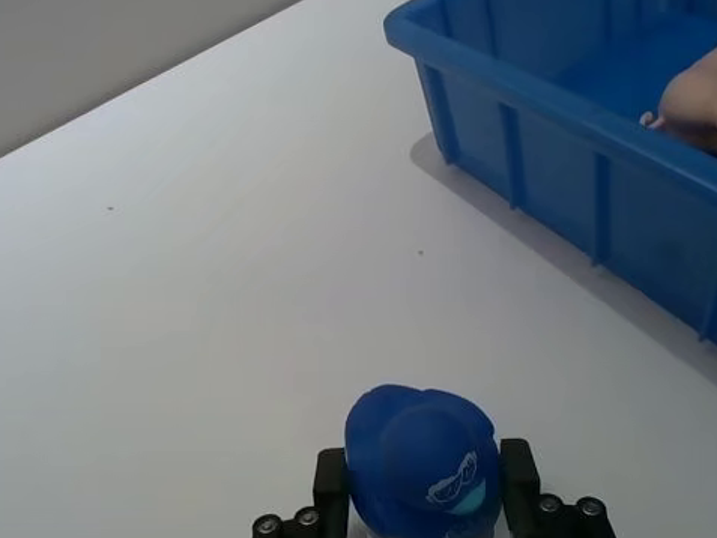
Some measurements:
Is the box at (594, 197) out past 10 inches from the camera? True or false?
False
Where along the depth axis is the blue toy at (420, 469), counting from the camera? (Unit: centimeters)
13.9 centimeters
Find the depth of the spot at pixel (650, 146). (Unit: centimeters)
15.1 centimeters
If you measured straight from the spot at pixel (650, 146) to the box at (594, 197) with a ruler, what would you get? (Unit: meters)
0.037 meters
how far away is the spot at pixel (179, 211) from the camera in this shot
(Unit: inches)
11.8 inches
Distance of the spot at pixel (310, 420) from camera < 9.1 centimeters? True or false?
False
